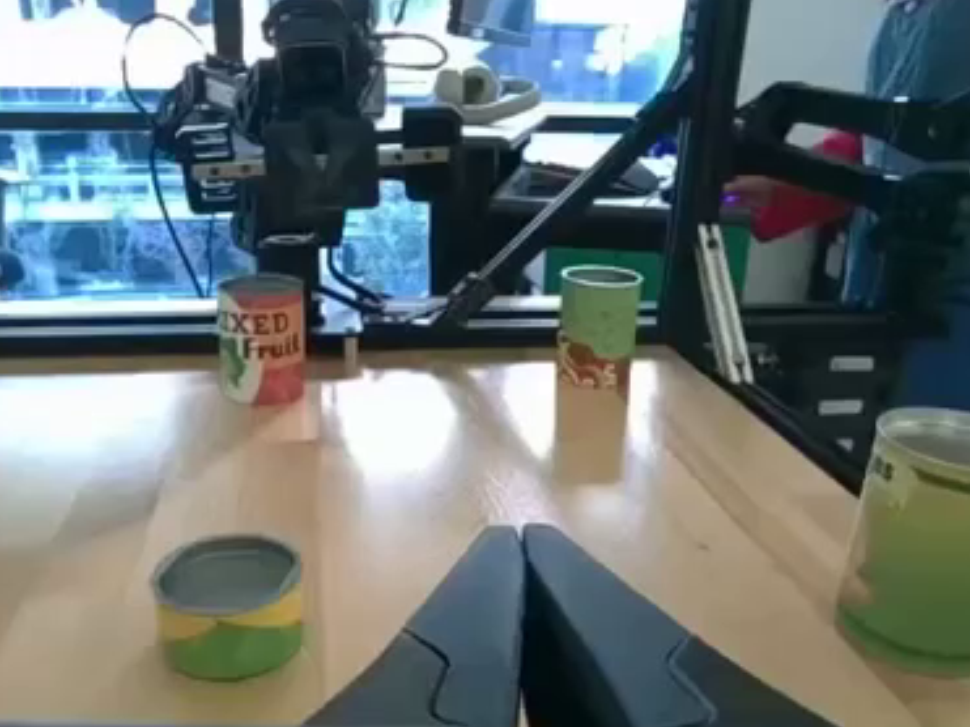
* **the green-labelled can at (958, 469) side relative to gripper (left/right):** Right
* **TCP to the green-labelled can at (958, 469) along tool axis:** 21.1 centimetres
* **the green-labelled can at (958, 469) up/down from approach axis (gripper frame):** Down by 7.9 centimetres
